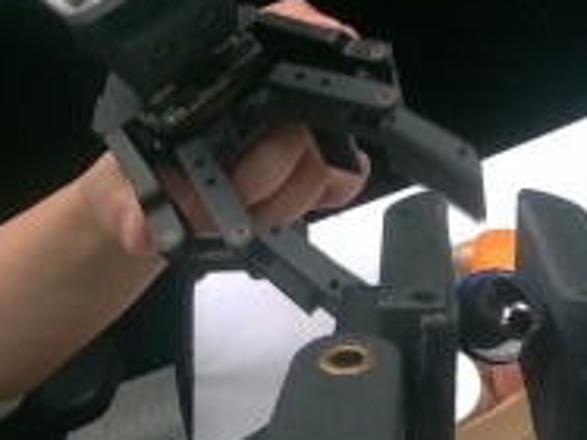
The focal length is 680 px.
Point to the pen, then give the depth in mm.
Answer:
(497,312), 83 mm

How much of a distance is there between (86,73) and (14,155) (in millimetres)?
164

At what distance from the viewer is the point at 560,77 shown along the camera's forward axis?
110.3 centimetres

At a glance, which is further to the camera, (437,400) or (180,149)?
(180,149)

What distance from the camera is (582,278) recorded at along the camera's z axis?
0.075 m

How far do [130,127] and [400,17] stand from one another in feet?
2.810

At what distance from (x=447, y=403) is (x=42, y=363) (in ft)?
1.225

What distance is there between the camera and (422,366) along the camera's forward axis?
0.243 feet

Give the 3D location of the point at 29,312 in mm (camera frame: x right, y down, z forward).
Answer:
(-134, 48, 385)

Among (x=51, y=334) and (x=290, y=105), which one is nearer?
(x=290, y=105)

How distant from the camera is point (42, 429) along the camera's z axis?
0.461m

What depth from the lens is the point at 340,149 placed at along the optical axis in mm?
265

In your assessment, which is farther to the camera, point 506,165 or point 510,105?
point 510,105

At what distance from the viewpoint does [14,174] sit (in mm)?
1090

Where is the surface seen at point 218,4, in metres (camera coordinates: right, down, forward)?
(-0.025, -0.074, 0.240)

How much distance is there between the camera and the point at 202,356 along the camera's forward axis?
0.454 meters

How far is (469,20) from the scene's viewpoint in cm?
104.4
